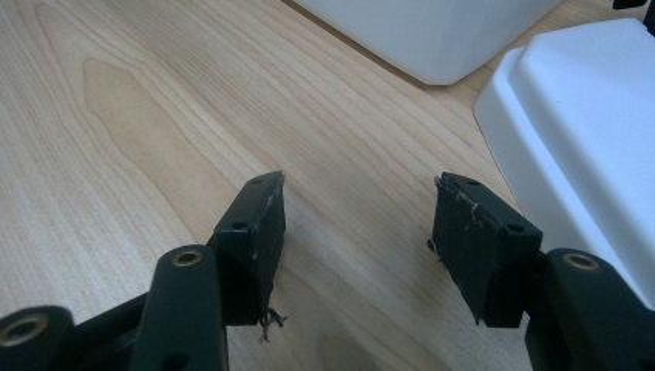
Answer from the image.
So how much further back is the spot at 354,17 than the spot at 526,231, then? About 7.3 cm further away.
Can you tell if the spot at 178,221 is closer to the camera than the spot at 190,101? yes
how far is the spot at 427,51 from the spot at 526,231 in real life It's about 8.1 cm.
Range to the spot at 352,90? Close to 14.1 cm.
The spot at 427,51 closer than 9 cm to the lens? no
